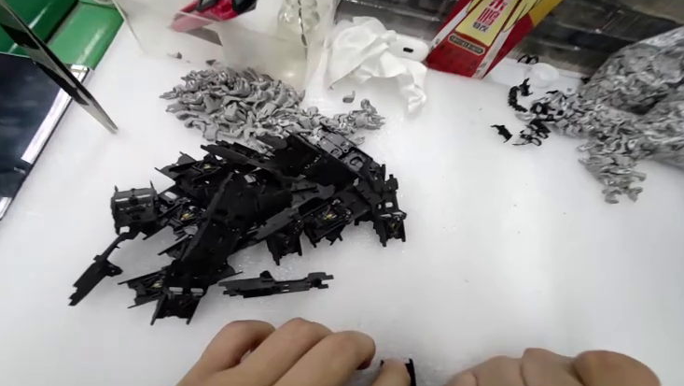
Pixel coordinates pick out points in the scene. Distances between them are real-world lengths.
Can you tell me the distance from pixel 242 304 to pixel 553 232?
0.237 metres

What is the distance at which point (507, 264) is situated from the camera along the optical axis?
0.213 meters

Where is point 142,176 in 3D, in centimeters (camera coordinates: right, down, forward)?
(-12.8, -1.3, 18.4)

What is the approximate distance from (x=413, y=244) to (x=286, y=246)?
3.51 inches

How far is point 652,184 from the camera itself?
0.925ft

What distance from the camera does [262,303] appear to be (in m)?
0.162

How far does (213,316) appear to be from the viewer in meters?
0.153

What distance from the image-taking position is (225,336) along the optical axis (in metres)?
0.129

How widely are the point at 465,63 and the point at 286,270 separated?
281 mm

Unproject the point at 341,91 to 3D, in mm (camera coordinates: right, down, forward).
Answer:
(-2, -107, 257)

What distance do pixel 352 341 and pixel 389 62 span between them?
0.254 meters

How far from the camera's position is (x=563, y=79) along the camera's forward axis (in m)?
0.362

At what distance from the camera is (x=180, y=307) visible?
14.4 centimetres

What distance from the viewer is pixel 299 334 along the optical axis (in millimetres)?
123

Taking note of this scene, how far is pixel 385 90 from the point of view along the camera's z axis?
26.5 centimetres

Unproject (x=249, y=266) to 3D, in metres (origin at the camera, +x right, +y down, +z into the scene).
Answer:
(-0.057, 0.060, 0.172)

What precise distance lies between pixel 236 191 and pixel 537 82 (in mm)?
360
